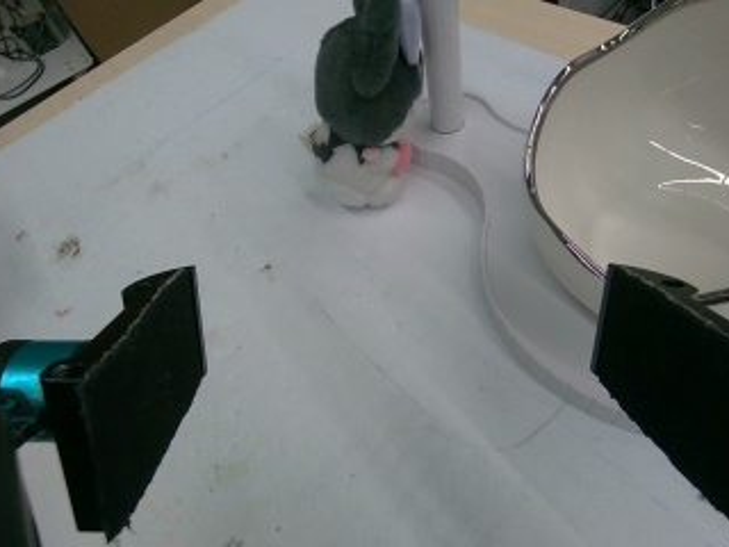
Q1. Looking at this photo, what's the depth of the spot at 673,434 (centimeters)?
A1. 8.4 cm

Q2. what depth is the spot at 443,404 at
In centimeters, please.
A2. 22.5 cm

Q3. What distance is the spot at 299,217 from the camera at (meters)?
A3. 0.307 m

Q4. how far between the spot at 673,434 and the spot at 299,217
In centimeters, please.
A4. 24.9 cm

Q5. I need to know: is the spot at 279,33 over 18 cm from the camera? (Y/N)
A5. Y

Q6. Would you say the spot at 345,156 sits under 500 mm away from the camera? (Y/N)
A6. Y

